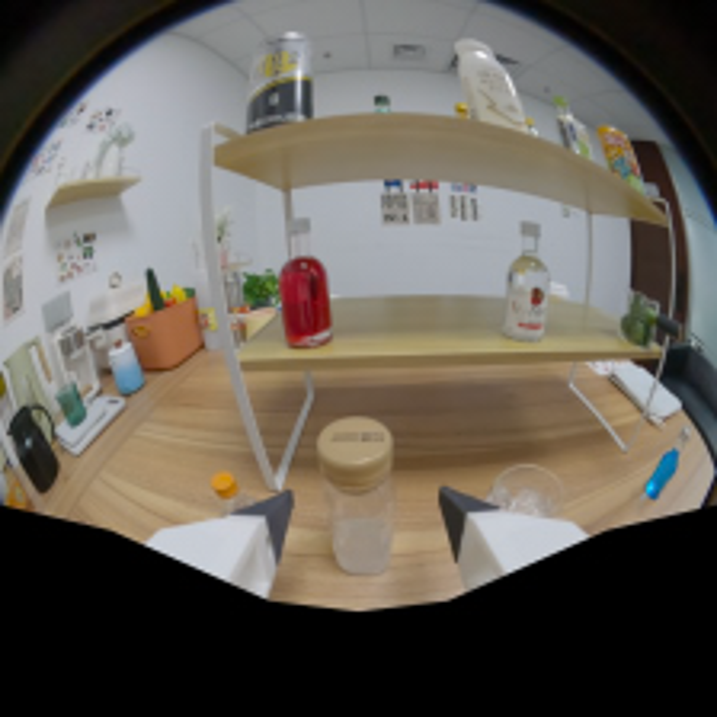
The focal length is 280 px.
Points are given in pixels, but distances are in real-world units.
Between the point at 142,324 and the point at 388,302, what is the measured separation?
57.9cm

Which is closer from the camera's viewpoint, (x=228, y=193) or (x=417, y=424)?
(x=417, y=424)

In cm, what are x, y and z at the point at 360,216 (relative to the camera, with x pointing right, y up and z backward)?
(1.0, 101.4, -178.0)

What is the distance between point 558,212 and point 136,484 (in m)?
2.715

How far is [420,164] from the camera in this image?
0.226 m

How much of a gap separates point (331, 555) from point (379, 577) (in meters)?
0.048

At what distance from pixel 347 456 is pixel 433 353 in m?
0.101

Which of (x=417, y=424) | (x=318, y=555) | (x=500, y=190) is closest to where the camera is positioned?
(x=318, y=555)

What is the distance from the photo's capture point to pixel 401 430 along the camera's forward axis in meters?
0.363

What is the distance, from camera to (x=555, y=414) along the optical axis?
34.9 centimetres

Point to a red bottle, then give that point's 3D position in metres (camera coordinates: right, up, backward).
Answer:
[305, 289], at (-0.039, 0.052, -0.198)

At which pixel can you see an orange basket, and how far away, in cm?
(164, 334), 54.1 cm

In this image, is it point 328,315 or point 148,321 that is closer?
point 328,315

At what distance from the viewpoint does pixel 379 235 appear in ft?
6.002

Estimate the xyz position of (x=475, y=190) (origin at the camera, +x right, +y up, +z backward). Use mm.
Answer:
(844, 1233, -1619)

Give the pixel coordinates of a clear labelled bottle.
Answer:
(526, 289)

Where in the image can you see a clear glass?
[526,484]

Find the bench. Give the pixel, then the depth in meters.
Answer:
[417, 433], 0.353 meters

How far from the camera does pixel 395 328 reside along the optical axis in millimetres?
249

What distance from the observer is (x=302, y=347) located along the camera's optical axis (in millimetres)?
216

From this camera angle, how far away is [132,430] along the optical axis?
0.358 metres

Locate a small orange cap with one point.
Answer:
(225, 484)

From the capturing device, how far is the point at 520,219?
1.661 m
